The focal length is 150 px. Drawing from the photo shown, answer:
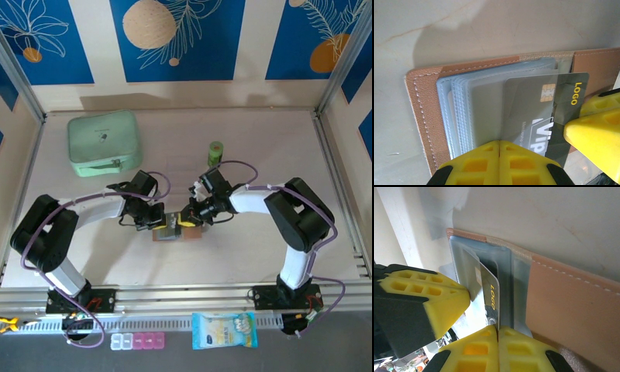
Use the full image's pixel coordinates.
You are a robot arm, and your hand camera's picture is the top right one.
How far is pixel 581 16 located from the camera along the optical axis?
101 millimetres

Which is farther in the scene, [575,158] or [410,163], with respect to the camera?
[575,158]

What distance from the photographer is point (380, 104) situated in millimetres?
65

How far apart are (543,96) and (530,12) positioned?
0.047 m

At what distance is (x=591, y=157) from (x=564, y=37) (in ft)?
0.260

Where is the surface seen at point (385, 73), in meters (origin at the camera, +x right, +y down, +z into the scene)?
(-0.046, -0.008, 0.062)

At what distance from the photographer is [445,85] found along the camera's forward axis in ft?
0.222

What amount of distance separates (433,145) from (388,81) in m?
0.039

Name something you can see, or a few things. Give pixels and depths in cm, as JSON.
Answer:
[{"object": "dark grey plastic credit card", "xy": [535, 111], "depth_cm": 9.2}, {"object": "tan leather card holder", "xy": [420, 115], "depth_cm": 7.1}]

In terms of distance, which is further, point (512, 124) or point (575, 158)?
point (575, 158)

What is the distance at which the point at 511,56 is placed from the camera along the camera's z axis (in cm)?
8.6

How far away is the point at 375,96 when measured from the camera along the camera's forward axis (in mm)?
63

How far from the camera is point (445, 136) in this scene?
81mm

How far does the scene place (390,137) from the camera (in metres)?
0.073

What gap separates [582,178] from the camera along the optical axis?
0.256 metres

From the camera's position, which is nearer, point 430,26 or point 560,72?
point 430,26

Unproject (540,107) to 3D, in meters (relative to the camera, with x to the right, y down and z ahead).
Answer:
(0.026, 0.009, 0.092)

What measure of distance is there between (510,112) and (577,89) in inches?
1.91
